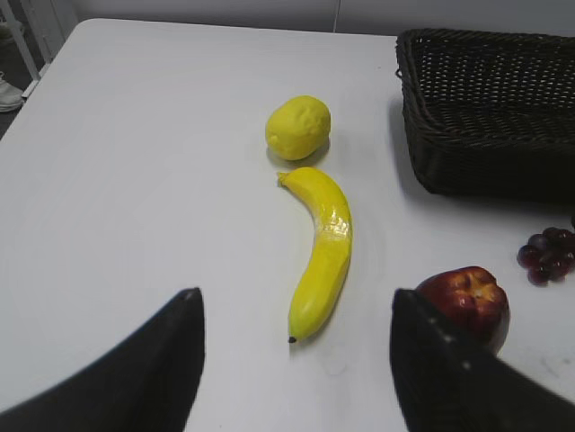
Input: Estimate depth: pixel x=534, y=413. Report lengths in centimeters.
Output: Roughly 6.6cm.
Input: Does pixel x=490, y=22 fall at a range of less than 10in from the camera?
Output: No.
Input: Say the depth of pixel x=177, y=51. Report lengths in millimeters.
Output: Roughly 646mm.
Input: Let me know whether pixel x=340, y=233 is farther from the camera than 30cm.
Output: Yes.
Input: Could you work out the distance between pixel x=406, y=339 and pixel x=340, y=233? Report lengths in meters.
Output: Roughly 0.293m.
